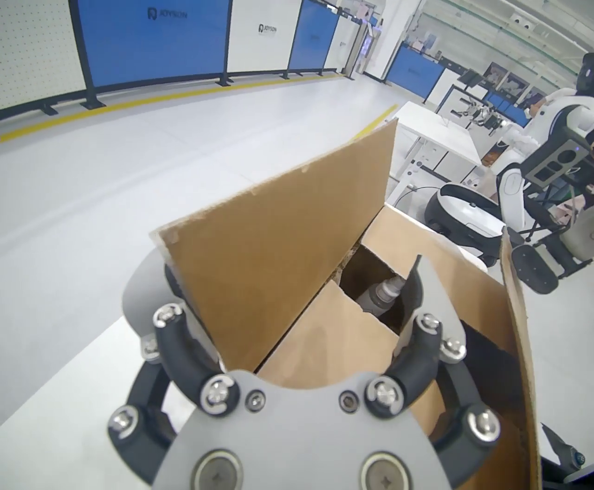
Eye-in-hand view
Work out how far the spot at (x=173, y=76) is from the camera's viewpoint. 1.97m
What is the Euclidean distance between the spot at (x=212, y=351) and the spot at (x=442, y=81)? 6.55m
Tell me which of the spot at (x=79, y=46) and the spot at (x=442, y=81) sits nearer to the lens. the spot at (x=79, y=46)
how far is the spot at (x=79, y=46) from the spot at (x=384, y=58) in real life 5.35m
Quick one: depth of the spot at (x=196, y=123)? 1.83m
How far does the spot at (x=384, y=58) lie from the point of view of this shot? 4.58m
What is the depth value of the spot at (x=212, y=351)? 0.08m
